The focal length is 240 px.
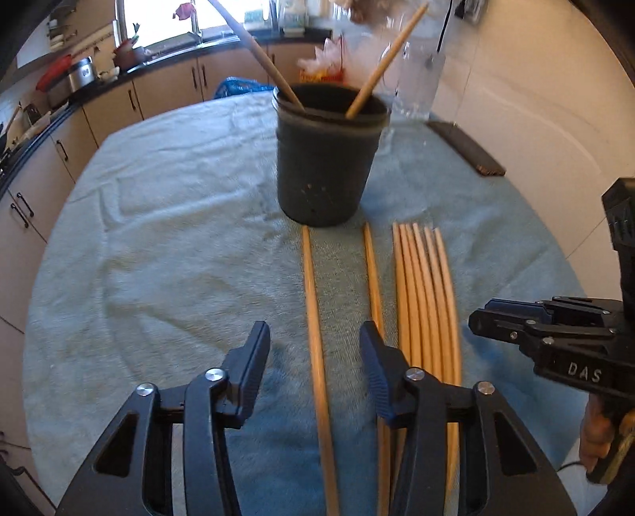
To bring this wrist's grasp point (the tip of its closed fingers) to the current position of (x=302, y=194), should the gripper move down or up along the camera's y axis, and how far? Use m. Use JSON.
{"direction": "up", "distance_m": 0.087}

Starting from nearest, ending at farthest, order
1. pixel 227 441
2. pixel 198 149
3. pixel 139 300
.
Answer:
pixel 227 441 → pixel 139 300 → pixel 198 149

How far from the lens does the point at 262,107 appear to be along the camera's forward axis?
1.136ft

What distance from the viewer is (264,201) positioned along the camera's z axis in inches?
8.45

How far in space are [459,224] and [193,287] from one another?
25.5cm

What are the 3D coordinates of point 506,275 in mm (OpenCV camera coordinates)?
(192, 11, 191)

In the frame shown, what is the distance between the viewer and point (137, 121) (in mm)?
910

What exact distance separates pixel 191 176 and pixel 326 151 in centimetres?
17.4

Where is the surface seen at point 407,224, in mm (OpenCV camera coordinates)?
(84, -36, 211)

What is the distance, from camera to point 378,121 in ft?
0.424

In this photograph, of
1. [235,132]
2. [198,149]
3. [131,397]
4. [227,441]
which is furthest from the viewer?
[235,132]

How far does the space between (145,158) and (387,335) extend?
36.5 centimetres

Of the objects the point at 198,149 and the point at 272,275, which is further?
the point at 198,149

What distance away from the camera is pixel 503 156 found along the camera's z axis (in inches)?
15.43

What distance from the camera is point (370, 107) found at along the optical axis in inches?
6.14

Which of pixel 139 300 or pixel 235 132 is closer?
pixel 139 300

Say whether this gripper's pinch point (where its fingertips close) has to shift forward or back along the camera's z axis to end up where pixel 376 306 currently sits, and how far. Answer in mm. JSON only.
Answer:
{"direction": "forward", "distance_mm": 30}

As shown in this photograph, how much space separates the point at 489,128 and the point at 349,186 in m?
0.517

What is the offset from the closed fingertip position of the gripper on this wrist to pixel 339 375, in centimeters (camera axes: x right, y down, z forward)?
(1.5, 3.3, 0.8)

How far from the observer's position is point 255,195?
0.718ft

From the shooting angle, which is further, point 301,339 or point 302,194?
point 302,194

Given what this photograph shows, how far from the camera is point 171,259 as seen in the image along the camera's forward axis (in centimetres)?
17.4

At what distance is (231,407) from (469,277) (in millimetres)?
206

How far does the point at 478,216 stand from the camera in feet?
0.771

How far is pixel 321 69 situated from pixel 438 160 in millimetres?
945

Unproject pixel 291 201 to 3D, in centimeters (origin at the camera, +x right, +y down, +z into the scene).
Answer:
(-1.9, -5.1, 18.9)

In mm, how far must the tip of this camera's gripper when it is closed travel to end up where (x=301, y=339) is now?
25
